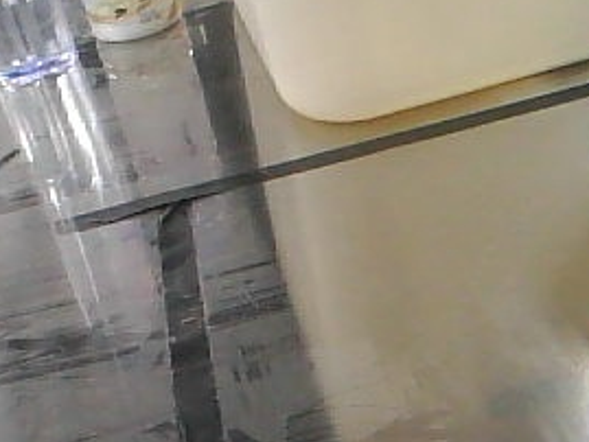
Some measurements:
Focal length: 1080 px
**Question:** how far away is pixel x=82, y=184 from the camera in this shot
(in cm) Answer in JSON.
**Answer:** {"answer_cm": 58.4}

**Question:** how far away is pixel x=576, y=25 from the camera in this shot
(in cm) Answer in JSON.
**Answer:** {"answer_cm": 55.8}

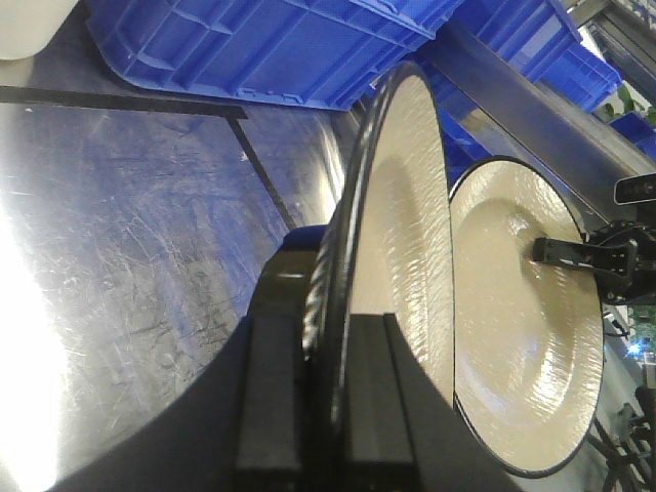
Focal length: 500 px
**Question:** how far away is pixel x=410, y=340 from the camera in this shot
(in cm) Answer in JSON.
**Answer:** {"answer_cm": 21.5}

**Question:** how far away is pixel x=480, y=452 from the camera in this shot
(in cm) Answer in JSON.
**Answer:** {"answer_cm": 7.1}

